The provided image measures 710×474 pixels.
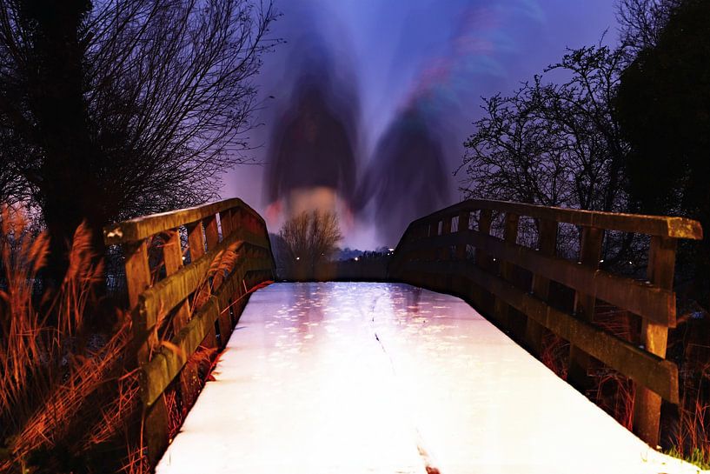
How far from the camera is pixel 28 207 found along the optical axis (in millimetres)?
12914

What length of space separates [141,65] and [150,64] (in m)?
0.17

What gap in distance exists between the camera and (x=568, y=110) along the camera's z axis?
1669 cm

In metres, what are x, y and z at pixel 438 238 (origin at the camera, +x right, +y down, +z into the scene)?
(1.36, 0.03, 11.15)

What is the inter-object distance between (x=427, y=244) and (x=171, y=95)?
516 centimetres

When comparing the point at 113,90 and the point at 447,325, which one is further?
the point at 113,90

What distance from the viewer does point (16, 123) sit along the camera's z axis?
36.2 ft

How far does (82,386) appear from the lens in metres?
4.61

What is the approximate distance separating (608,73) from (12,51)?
501 inches

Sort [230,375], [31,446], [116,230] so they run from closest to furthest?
[116,230], [31,446], [230,375]

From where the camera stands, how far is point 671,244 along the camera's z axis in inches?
163

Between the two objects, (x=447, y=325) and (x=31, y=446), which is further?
(x=447, y=325)

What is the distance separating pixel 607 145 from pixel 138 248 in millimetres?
15208

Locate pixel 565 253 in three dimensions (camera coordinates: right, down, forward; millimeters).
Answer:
(5710, 448, 18578)

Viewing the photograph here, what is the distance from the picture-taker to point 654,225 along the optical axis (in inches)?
163

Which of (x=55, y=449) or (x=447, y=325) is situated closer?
(x=55, y=449)

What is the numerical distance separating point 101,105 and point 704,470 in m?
10.5

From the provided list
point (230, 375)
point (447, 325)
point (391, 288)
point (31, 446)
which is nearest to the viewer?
point (31, 446)

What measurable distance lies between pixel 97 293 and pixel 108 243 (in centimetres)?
861

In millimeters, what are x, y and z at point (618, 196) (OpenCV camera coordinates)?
(6585, -1000, 17109)

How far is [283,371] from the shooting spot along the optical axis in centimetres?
520

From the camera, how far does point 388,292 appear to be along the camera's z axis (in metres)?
10.3

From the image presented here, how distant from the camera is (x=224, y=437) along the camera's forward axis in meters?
3.93
